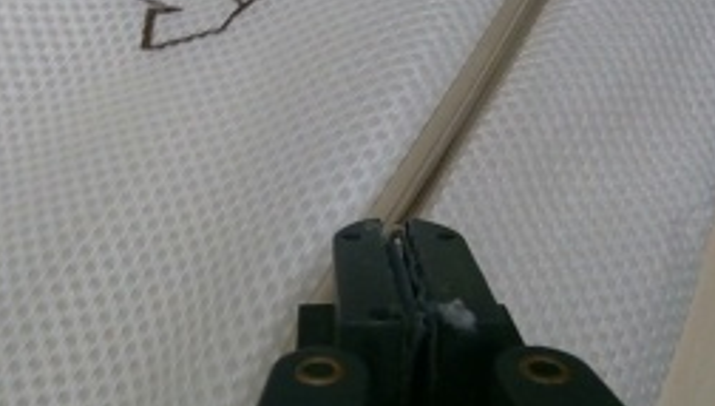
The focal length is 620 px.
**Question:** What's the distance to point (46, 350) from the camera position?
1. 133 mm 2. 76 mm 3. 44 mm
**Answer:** 1

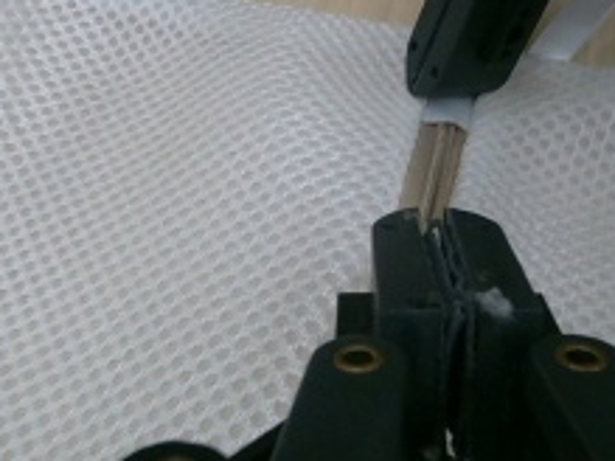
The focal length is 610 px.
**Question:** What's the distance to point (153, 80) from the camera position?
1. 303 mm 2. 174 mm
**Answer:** 2

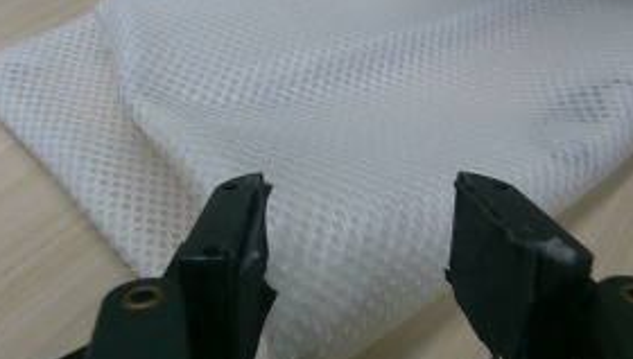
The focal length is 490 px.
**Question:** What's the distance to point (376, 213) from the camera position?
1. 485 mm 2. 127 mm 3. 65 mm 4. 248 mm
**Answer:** 2

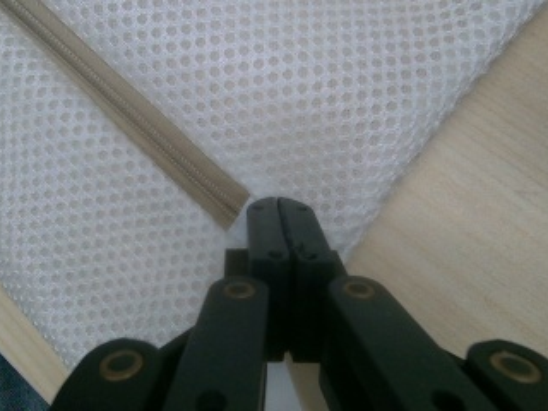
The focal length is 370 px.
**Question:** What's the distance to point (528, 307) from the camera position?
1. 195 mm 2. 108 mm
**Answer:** 2

